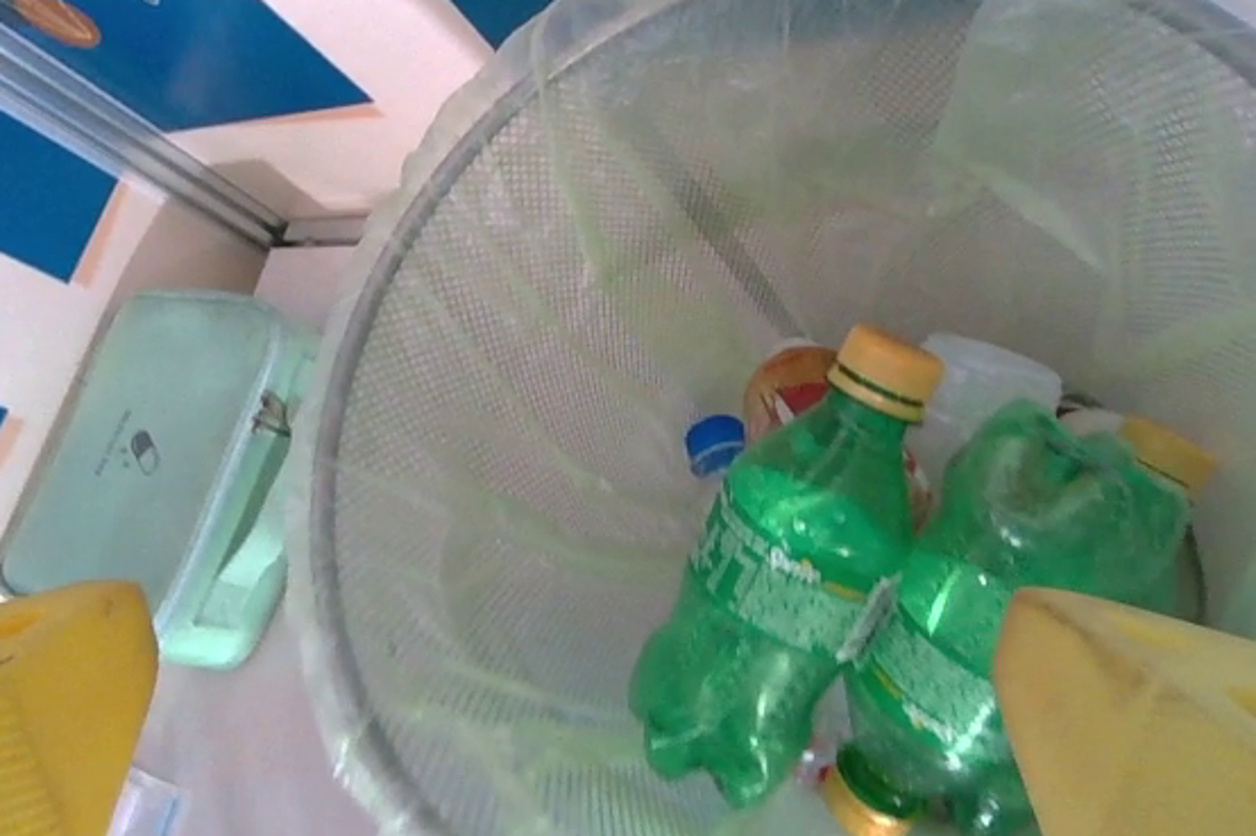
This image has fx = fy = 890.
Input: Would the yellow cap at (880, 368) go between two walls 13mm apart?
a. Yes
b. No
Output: b
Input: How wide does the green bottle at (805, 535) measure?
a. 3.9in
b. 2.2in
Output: b
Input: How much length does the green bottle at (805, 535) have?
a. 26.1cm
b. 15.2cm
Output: b
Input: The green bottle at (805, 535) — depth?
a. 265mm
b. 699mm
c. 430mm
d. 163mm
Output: a
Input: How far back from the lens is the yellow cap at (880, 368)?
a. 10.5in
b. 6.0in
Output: a
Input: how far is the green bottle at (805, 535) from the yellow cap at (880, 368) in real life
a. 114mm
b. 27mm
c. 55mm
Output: c
